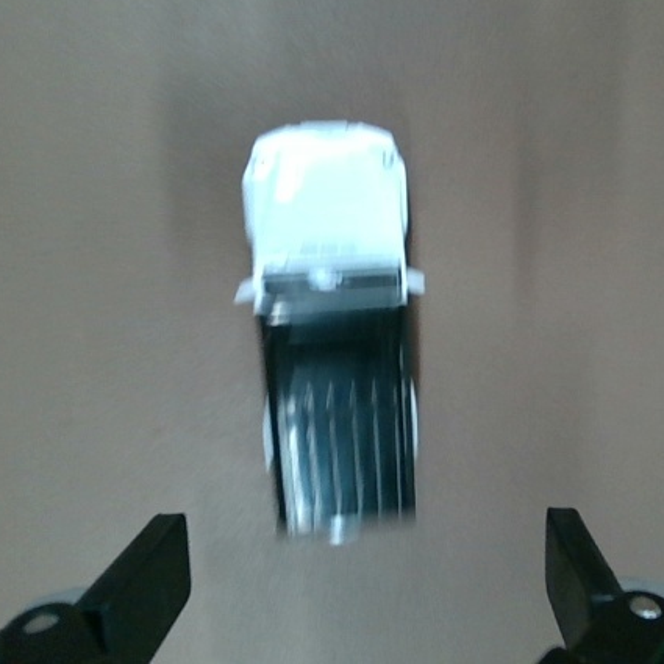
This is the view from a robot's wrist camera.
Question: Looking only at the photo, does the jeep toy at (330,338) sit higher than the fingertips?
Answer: Yes.

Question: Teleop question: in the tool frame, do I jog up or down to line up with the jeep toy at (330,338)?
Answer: Shift up.

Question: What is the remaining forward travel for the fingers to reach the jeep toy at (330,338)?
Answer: The jeep toy at (330,338) is 2 centimeters ahead.

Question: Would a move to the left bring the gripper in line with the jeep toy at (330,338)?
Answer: Yes.

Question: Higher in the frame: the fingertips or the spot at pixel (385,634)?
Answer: In the frame, the fingertips appear higher than the spot at pixel (385,634).

